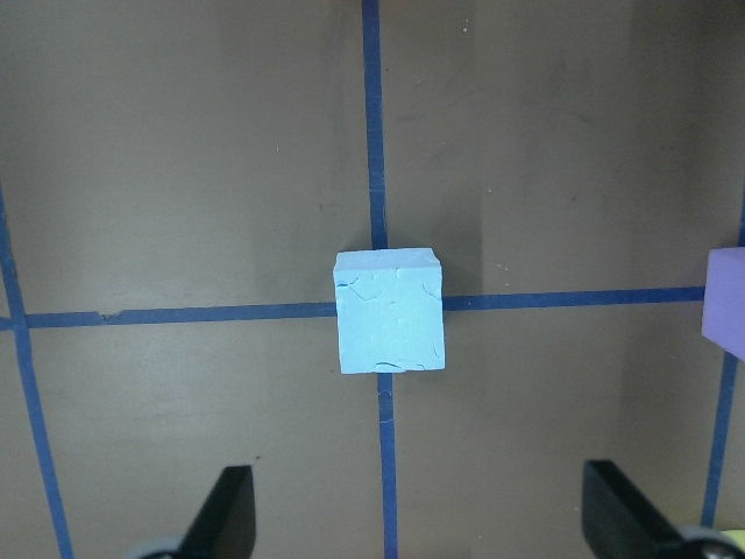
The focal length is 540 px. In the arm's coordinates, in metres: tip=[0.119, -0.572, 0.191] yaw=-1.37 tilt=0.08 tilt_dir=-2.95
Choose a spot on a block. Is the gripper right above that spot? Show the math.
Block: pixel (389, 290)
Spot straight below the gripper: (396, 333)
Offset right in the image: about -0.003 m
Offset up in the image: about 0.024 m
Image right, in the arm's axes = (cos(yaw), sin(yaw)) = (cos(-1.37), sin(-1.37)) = (0.199, -0.980)
Image up, in the arm's axes = (-sin(yaw), cos(yaw)) = (0.980, 0.199)
Move = offset right * image right + offset up * image up = -0.003 * (0.199, -0.980) + 0.024 * (0.980, 0.199) = (0.023, 0.008) m
Target = tip + move = (0.119, -0.572) + (0.023, 0.008) = (0.142, -0.564) m
Distance to move = sqrt(0.023^2 + 0.008^2) = 0.024 m
Lined up (within 0.02 m)? 0.024 >= 0.02, so no
